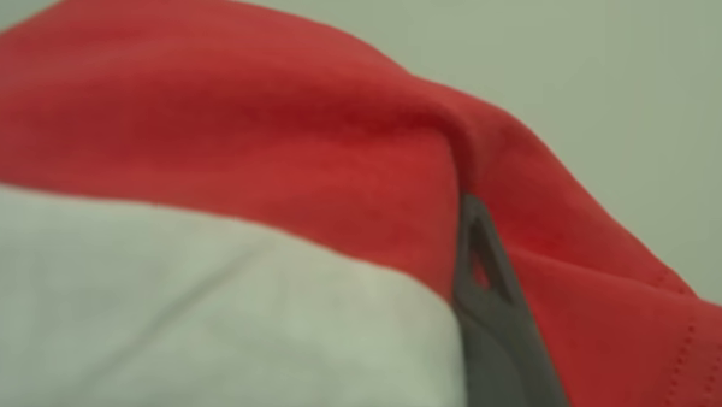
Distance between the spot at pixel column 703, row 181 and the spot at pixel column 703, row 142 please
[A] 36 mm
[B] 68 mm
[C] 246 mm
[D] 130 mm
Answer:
A
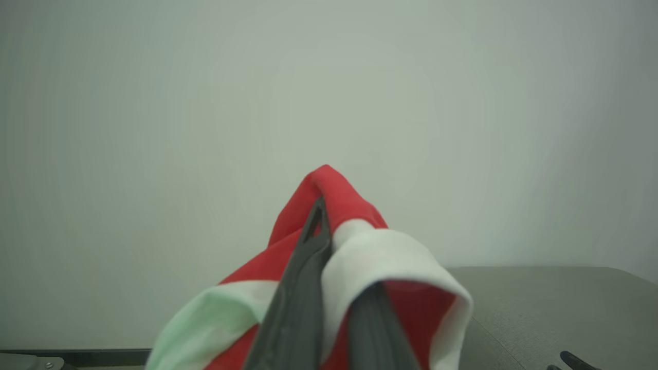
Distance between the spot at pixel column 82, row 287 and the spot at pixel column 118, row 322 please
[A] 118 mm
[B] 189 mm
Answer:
A
